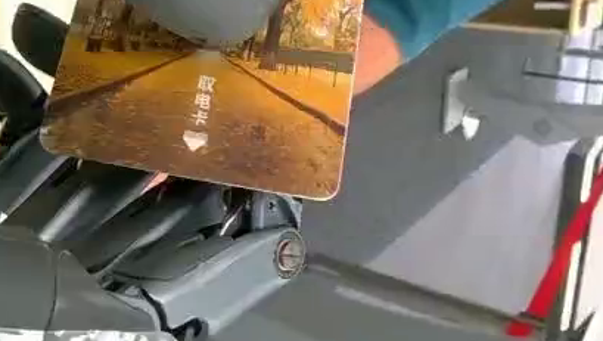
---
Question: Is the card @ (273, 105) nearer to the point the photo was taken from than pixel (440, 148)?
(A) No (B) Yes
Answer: (B)

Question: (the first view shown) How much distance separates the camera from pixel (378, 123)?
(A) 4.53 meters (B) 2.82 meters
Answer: (B)

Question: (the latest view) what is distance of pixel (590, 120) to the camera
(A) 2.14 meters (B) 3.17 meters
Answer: (B)

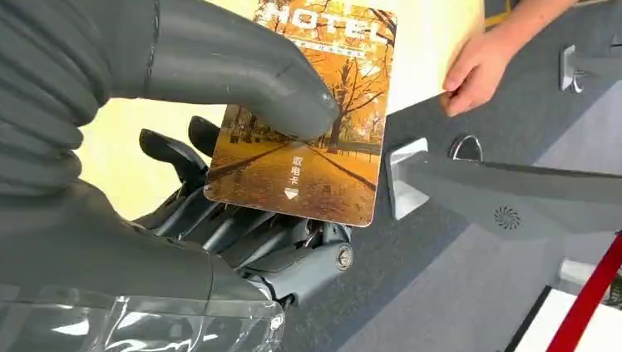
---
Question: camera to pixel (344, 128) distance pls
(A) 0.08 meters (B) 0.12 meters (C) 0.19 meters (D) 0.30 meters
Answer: (B)

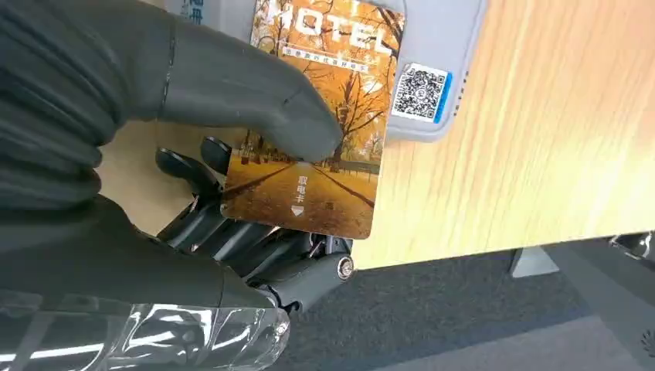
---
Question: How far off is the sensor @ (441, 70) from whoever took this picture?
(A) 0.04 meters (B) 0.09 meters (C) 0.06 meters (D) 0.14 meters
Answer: (D)

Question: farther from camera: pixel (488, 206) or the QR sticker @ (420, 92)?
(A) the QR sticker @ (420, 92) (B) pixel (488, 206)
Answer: (B)

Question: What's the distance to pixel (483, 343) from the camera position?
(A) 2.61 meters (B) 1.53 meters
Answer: (B)

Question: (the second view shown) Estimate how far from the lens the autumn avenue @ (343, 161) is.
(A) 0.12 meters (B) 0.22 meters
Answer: (A)

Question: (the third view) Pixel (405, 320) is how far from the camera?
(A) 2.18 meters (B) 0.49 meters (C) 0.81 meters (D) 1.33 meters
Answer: (D)

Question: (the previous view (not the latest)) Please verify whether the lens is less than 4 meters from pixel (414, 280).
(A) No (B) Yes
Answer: (B)

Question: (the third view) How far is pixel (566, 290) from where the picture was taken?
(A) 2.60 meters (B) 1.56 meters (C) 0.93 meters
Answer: (B)

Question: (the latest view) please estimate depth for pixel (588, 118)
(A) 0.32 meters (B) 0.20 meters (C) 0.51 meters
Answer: (B)

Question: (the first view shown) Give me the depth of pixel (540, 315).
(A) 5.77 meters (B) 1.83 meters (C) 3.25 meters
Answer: (B)

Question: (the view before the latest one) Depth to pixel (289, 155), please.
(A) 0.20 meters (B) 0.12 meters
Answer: (B)

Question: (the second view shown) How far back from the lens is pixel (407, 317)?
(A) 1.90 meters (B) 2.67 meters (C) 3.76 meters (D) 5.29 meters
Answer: (A)

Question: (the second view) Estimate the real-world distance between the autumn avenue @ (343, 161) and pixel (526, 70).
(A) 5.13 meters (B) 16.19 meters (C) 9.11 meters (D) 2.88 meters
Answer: (D)

